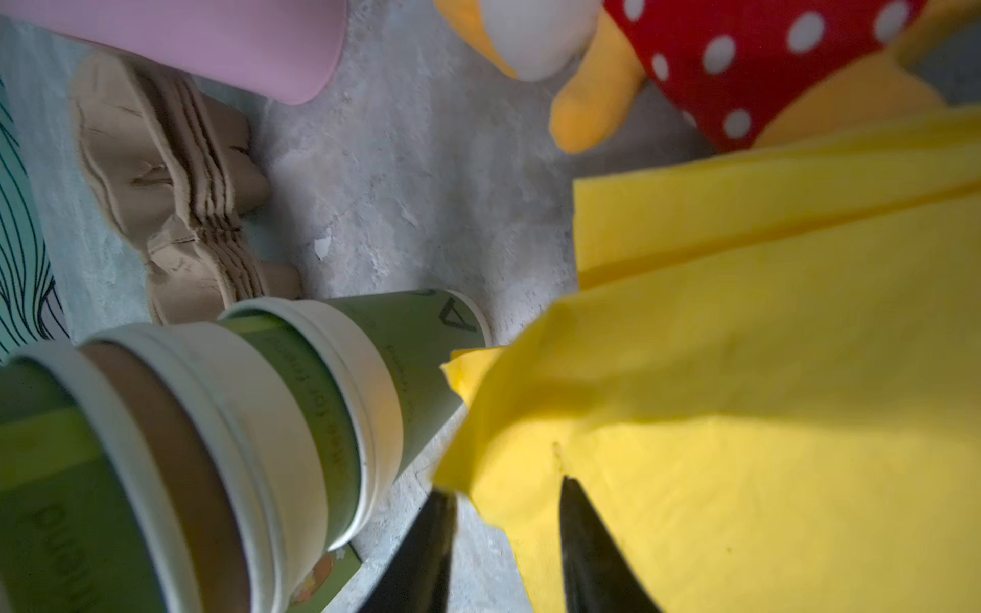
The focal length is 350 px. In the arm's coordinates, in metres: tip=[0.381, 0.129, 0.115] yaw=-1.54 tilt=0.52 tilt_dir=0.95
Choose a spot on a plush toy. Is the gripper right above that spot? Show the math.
Plush toy: at (768, 71)
Going straight down, the gripper lands at: (501, 498)
Error right in the picture ≈ 0.060 m
Error up in the picture ≈ 0.109 m
Picture right, in the arm's axes = (cos(yaw), sin(yaw)) = (cos(-1.54), sin(-1.54)) = (0.031, -1.000)
Picture up, in the arm's axes = (-sin(yaw), cos(yaw)) = (1.000, 0.031)
Move = error right · picture right + error up · picture up = 0.060 · (0.031, -1.000) + 0.109 · (1.000, 0.031) = (0.111, -0.057) m
New position = tip + move = (0.381, 0.129) + (0.111, -0.057) = (0.492, 0.072) m
Distance to move = √(0.111² + (-0.057)²) = 0.125 m
Lined up (within 0.02 m)? 0.125 ≥ 0.02, so no
